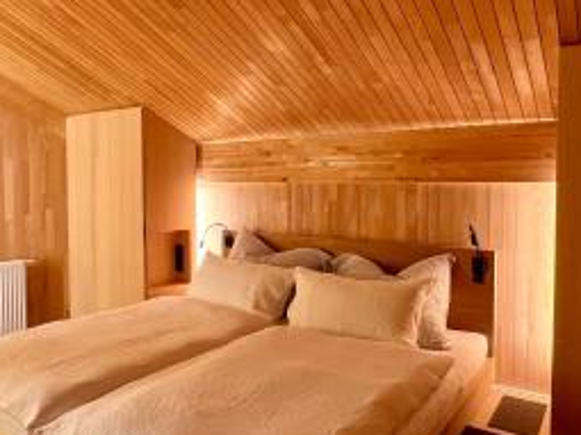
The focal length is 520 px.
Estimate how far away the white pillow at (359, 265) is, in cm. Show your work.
Opposite edges: (331, 264), (388, 274)
Real size ≈ 34.5 cm
Apparent size = sqrt((388 - 331)^2 + (274 - 264)^2) = 58 px
Distance = focal length * real size / apparent size = 520 * 34.5 / 58 = 309.3 cm
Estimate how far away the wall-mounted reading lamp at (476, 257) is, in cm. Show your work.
Opposite edges: (472, 223), (476, 283)
Real size ≈ 32.1 cm
Apparent size = sqrt((476 - 472)^2 + (283 - 223)^2) = 60 px
Distance = focal length * real size / apparent size = 520 * 32.1 / 60 = 278.2 cm
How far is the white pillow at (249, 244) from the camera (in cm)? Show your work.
Opposite edges: (230, 247), (275, 252)
Real size ≈ 31.2 cm
Apparent size = sqrt((275 - 230)^2 + (252 - 247)^2) = 45 px
Distance = focal length * real size / apparent size = 520 * 31.2 / 45 = 360.5 cm
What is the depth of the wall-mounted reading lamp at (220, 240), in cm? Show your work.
Opposite edges: (199, 236), (235, 235)
Real size ≈ 27.0 cm
Apparent size = sqrt((235 - 199)^2 + (236 - 235)^2) = 36 px
Distance = focal length * real size / apparent size = 520 * 27.0 / 36 = 390.0 cm
